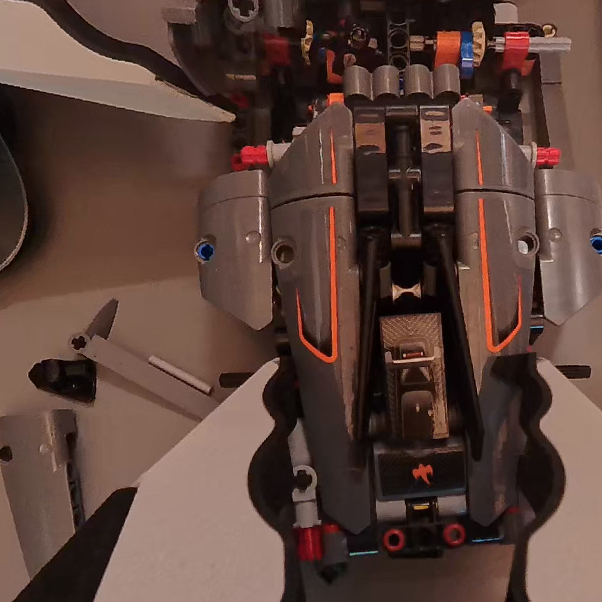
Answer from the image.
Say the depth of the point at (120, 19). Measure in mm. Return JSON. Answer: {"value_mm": 256}
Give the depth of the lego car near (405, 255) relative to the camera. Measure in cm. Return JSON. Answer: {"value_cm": 14.7}
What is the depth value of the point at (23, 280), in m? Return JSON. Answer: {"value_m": 0.225}
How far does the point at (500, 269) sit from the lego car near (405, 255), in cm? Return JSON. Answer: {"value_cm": 2.5}
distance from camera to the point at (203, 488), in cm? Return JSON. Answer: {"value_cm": 9.0}
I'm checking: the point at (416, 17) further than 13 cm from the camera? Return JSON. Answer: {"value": true}
